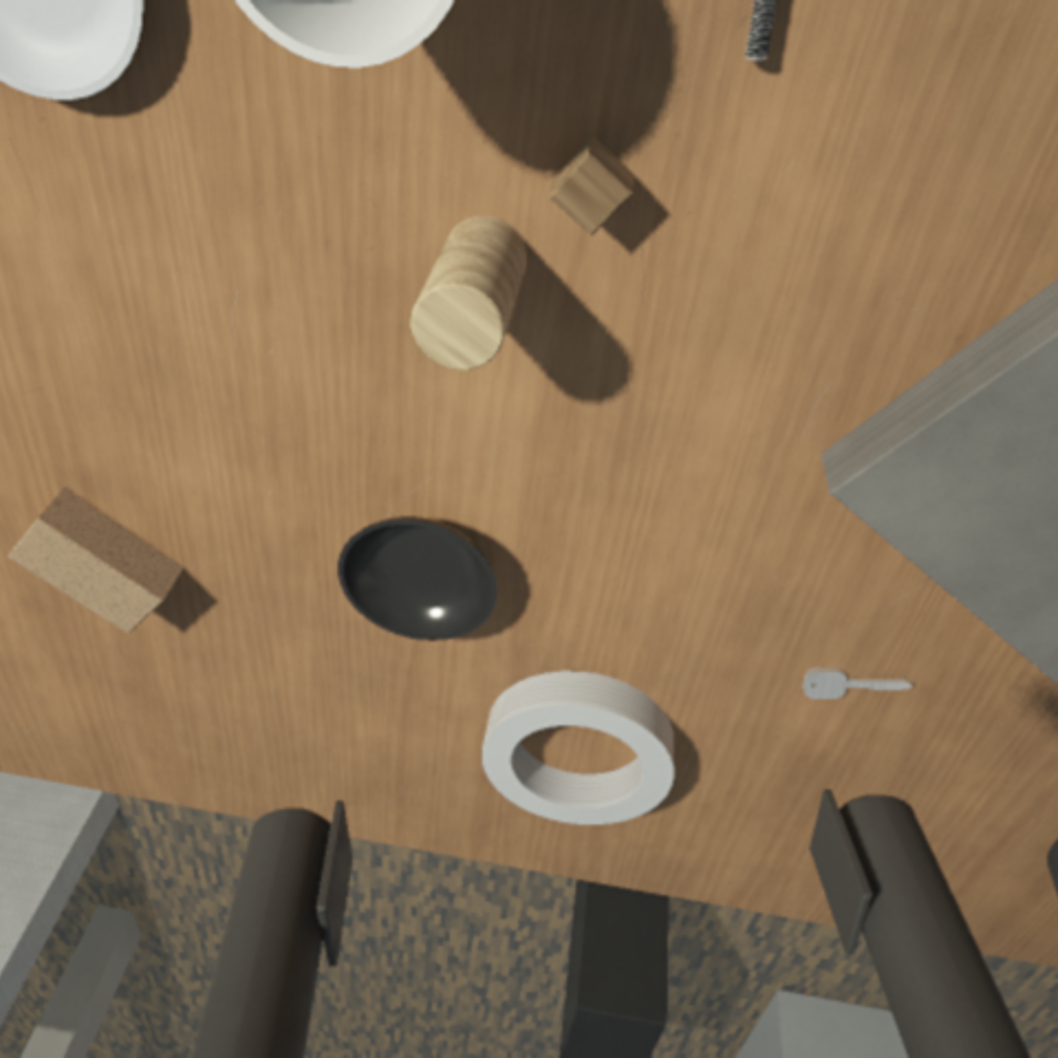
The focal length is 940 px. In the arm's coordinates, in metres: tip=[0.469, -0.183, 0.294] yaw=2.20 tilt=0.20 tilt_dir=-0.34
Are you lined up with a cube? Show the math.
Cube: pixel (591, 186)
Spot straight below the gripper: (645, 156)
Error right in the picture ≈ -0.018 m
Error up in the picture ≈ -0.004 m
Picture right, in the arm's axes = (cos(yaw), sin(yaw)) = (cos(2.20), sin(2.20)) = (-0.589, 0.808)
Picture up, in the arm's axes = (-sin(yaw), cos(yaw)) = (-0.808, -0.589)
Move = error right × picture right + error up × picture up = -0.018 × (-0.589, 0.808) + (-0.004) × (-0.808, -0.589) = (0.014, -0.012) m
Target = tip + move = (0.469, -0.183) + (0.014, -0.012) = (0.483, -0.195) m
Length of the move = √(0.014² + (-0.012)²) = 0.018 m
Lined up (within 0.02 m)? 0.018 < 0.02, so yes
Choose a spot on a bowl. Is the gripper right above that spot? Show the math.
Bowl: pixel (417, 578)
Spot straight below the gripper: (645, 156)
Error right in the picture ≈ -0.101 m
Error up in the picture ≈ -0.215 m
Picture right, in the arm's axes = (cos(yaw), sin(yaw)) = (cos(2.20), sin(2.20)) = (-0.589, 0.808)
Picture up, in the arm's axes = (-sin(yaw), cos(yaw)) = (-0.808, -0.589)
Move = error right × picture right + error up × picture up = -0.101 × (-0.589, 0.808) + (-0.215) × (-0.808, -0.589) = (0.233, 0.045) m
Target = tip + move = (0.469, -0.183) + (0.233, 0.045) = (0.702, -0.138) m
Length of the move = √(0.233² + 0.045²) = 0.237 m
Lined up (within 0.02 m)? 0.237 ≥ 0.02, so no
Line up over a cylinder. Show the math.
Cylinder: pixel (470, 294)
Spot straight below the gripper: (645, 156)
Error right in the picture ≈ -0.055 m
Error up in the picture ≈ -0.027 m
Picture right, in the arm's axes = (cos(yaw), sin(yaw)) = (cos(2.20), sin(2.20)) = (-0.589, 0.808)
Picture up, in the arm's axes = (-sin(yaw), cos(yaw)) = (-0.808, -0.589)
Move = error right × picture right + error up × picture up = -0.055 × (-0.589, 0.808) + (-0.027) × (-0.808, -0.589) = (0.054, -0.029) m
Target = tip + move = (0.469, -0.183) + (0.054, -0.029) = (0.523, -0.212) m
Length of the move = √(0.054² + (-0.029)²) = 0.061 m
Lined up already (within 0.02 m)? 0.061 ≥ 0.02, so no
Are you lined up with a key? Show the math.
Key: pixel (838, 684)
Spot straight below the gripper: (645, 156)
Error right in the picture ≈ 0.121 m
Error up in the picture ≈ -0.264 m
Picture right, in the arm's axes = (cos(yaw), sin(yaw)) = (cos(2.20), sin(2.20)) = (-0.589, 0.808)
Picture up, in the arm's axes = (-sin(yaw), cos(yaw)) = (-0.808, -0.589)
Move = error right × picture right + error up × picture up = 0.121 × (-0.589, 0.808) + (-0.264) × (-0.808, -0.589) = (0.142, 0.253) m
Target = tip + move = (0.469, -0.183) + (0.142, 0.253) = (0.611, 0.070) m
Length of the move = √(0.142² + 0.253²) = 0.290 m
Lined up (within 0.02 m)? 0.290 ≥ 0.02, so no
